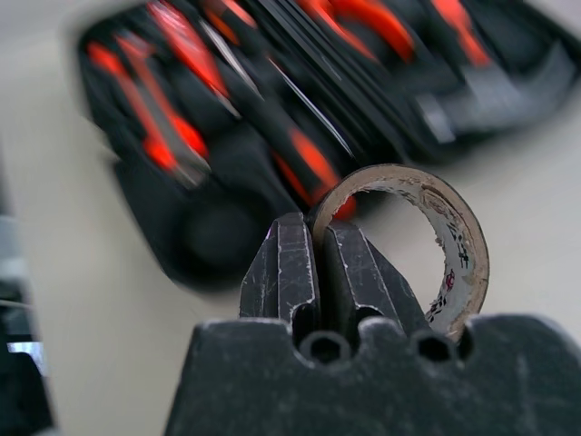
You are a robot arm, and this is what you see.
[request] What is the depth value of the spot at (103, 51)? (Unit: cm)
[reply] 26.1 centimetres.
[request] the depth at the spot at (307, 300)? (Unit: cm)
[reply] 6.3 centimetres.
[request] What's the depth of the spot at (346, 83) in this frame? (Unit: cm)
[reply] 21.5 centimetres.
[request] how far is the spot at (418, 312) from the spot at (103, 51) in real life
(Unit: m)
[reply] 0.288 metres.
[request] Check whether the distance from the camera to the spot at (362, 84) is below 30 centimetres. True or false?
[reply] True.
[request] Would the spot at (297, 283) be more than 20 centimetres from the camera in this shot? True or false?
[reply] False.
